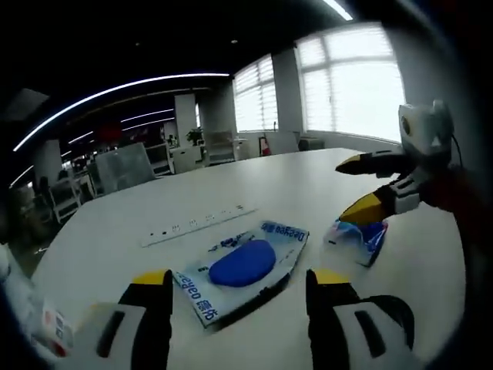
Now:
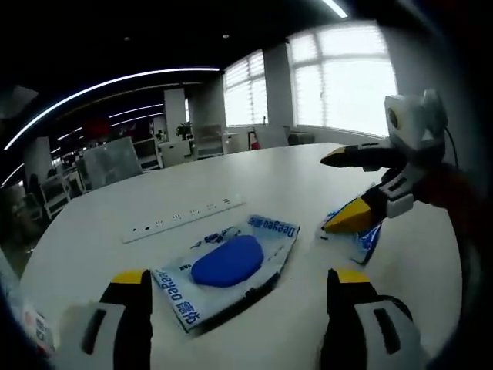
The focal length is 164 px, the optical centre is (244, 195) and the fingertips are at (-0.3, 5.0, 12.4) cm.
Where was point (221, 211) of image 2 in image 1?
[235, 217]
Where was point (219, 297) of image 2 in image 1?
[236, 295]
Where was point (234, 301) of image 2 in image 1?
[249, 299]
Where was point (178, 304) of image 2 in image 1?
[197, 302]
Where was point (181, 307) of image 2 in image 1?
[200, 304]
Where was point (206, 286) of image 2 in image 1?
[223, 286]
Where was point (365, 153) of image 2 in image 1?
[379, 160]
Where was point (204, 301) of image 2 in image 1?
[222, 299]
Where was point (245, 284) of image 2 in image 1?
[259, 283]
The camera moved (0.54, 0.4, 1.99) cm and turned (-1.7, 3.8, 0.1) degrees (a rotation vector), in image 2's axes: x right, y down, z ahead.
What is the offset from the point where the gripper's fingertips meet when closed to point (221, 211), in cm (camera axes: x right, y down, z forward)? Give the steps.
Match in image 1: (235, 217)
Lens distortion: small
With the camera's turn undone = (235, 217) rotated by (1.7, -3.8, -0.1) degrees = (224, 212)
Parallax in x = 224 - 221 = 3 px, too small to triangulate
Estimated depth ~ 35.6 cm
Right of the camera = (x - centre x) * depth / focal length = (221 - 244) * 35.6 / 164 = -5.0 cm
Down from the camera = (y - centre y) * depth / focal length = (211 - 195) * 35.6 / 164 = 3.5 cm
Offset = (right, down, depth) - fingertips = (-5.0, 3.5, 35.6) - (-0.3, 5.0, 12.4) = (-4.7, -1.5, 23.2) cm
Between the fingers? no
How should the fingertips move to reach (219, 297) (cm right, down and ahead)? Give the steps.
Match in image 1: (236, 295)
Lens distortion: too large to triangulate
Estimated depth ~ 15.5 cm
Right of the camera ~ -2.7 cm
Down from the camera ~ 11.2 cm
Offset = (right, down, depth) - fingertips = (-2.7, 11.2, 15.5) - (-0.3, 5.0, 12.4) = (-2.4, 6.2, 3.1) cm
Between the fingers? no
